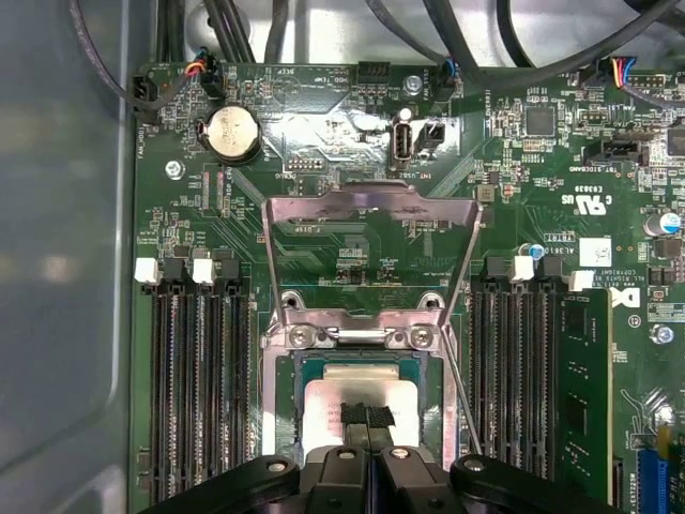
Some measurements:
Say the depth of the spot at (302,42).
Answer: approx. 18.6 cm
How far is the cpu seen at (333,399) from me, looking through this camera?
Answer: approx. 16.0 cm
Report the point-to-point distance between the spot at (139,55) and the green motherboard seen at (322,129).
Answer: approx. 8.2 cm
